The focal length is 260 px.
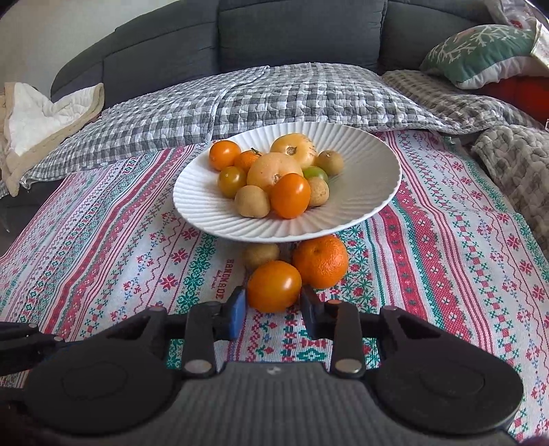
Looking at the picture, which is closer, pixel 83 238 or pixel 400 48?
pixel 83 238

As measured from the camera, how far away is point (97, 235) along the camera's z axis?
0.849ft

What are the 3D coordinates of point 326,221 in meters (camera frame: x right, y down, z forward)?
(0.038, -0.008, 0.176)

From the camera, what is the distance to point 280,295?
0.15 m

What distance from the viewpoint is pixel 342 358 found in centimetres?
6.0

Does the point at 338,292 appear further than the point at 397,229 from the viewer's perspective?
No

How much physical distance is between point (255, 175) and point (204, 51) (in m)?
0.86

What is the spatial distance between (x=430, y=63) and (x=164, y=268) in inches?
28.69

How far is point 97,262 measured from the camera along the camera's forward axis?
223 mm

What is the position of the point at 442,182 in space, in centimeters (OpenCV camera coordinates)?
(19.4, -5.8, 24.1)

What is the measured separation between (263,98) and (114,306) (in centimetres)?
36.6

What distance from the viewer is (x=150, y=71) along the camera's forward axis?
31.14 inches

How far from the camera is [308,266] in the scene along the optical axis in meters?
0.16

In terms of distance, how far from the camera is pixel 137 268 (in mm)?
206

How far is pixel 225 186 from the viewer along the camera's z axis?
0.23m

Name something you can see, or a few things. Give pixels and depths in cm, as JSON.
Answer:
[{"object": "orange tomato", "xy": [274, 291], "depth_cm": 14.9}, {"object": "white ribbed plate", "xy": [364, 208], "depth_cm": 17.3}, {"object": "patterned cloth", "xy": [102, 247], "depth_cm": 23.9}, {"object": "mandarin", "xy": [320, 261], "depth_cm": 16.1}, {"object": "small brown fruit", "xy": [260, 255], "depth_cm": 18.2}]

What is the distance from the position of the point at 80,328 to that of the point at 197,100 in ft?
1.33

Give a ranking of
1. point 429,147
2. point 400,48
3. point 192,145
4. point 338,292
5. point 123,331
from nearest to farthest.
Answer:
point 123,331
point 338,292
point 429,147
point 192,145
point 400,48
